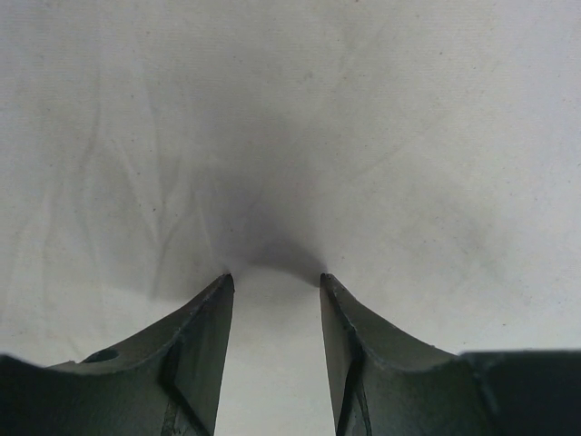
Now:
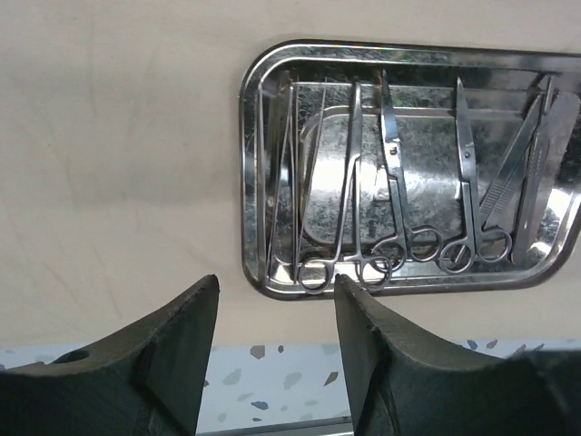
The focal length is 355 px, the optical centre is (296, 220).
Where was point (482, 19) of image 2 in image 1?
out of view
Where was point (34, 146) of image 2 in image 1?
[128, 212]
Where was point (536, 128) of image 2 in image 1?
out of view
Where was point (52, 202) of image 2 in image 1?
[117, 279]
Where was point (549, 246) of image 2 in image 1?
out of view
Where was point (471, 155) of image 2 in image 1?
out of view
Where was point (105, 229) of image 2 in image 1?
hidden
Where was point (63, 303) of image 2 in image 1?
hidden
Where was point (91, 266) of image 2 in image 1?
hidden
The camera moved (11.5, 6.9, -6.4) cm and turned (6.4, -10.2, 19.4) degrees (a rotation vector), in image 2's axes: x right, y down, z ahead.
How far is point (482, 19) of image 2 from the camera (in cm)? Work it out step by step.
Match in image 1: out of view, so can't triangulate
Depth ≈ 20.0 cm
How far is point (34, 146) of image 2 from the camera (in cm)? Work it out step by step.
Match in image 1: (128, 212)
Lens distortion: small
Corrected for the turn = (128, 212) rotated by (-6.4, 10.2, -19.4) degrees = (210, 294)
Disparity in x = 210 - 34 = 176 px
Pixels from centre = 210 - 296 = -86 px
Depth = (focal length * move right - pixels from centre * move ahead) / disparity = (355 * 11.5 - (-86) * (-6.4)) / 176 = (4082.5 - 550.4) / 176 = 3532.1 / 176 = 20.1 cm
